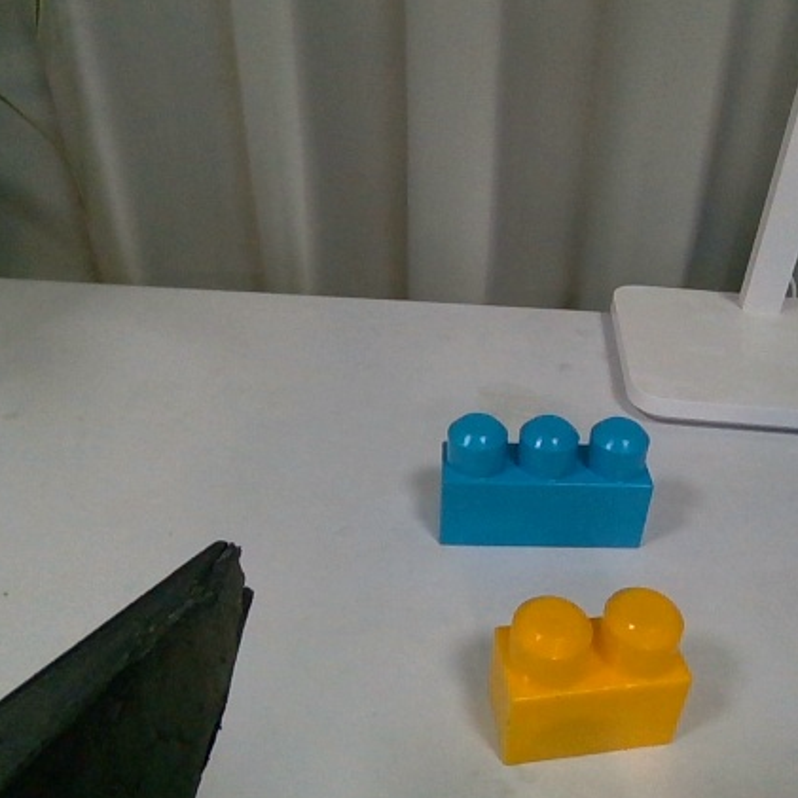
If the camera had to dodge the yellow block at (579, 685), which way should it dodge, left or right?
left
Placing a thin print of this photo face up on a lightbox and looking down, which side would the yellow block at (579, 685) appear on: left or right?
right
